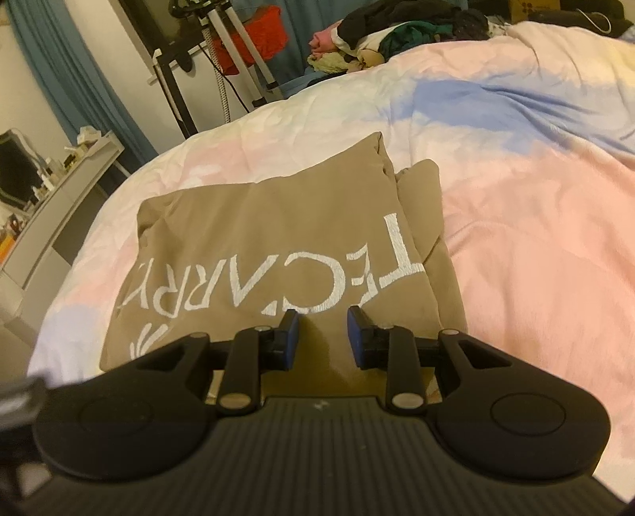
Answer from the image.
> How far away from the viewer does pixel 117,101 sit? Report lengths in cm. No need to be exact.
131 centimetres.
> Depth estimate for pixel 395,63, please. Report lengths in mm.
432 millimetres.
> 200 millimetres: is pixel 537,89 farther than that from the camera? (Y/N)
Y.
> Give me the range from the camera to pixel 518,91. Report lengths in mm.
282 millimetres.
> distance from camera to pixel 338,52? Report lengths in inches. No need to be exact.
41 inches.
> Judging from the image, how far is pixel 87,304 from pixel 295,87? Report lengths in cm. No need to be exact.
115 centimetres.
